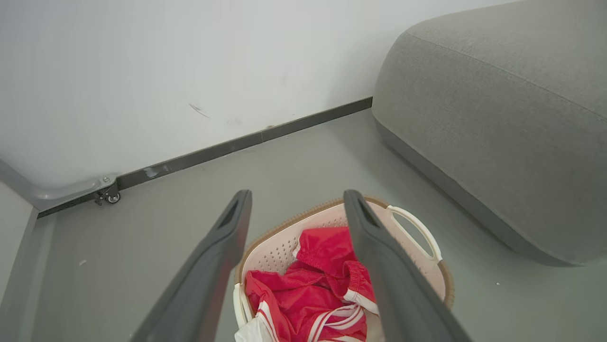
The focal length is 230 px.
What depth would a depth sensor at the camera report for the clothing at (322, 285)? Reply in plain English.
Approximately 17.5 inches.
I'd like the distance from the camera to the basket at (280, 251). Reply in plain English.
Depth: 17.0 inches.
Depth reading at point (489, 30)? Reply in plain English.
Estimated at 16.5 inches.
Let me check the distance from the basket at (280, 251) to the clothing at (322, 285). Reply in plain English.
approx 4.2 inches
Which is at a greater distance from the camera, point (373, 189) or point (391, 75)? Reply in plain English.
Point (373, 189), by depth.
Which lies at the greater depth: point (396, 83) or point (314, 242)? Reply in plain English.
Probably point (396, 83).
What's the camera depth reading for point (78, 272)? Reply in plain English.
About 20.8 inches.
